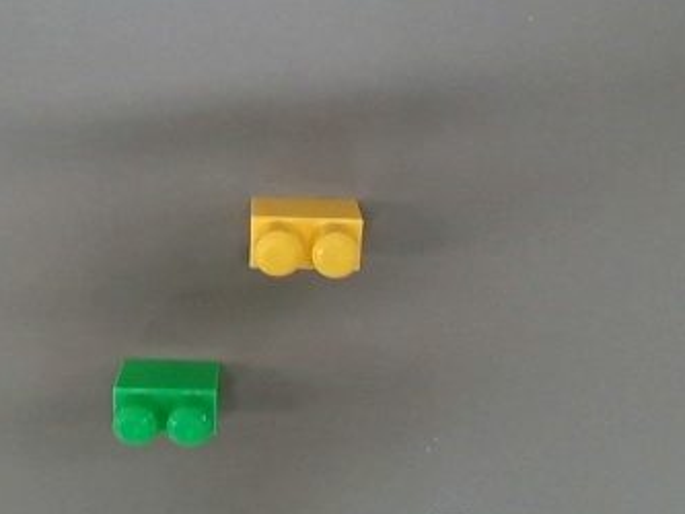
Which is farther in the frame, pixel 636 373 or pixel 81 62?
pixel 636 373

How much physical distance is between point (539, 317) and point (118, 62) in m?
0.30

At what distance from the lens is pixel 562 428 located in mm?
556

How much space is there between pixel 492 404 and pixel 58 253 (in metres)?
0.30

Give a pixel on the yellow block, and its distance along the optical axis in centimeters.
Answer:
(307,233), 44.6 centimeters

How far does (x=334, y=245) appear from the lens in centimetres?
43.4

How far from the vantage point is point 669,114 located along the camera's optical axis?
0.48m

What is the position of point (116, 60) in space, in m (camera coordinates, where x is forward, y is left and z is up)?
(0.430, 0.126, 0.109)

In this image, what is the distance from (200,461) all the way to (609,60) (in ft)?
1.18

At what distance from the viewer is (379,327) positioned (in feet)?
1.68

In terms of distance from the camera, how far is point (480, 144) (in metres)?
0.47

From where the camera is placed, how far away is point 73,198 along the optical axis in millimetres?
458

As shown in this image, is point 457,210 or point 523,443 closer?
point 457,210

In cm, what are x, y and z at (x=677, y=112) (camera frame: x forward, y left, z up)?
(47.7, -19.0, 8.3)

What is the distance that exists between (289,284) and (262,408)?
0.09 m

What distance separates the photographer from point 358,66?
0.45 metres

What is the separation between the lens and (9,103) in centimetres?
43.2

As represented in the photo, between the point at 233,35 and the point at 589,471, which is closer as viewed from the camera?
the point at 233,35
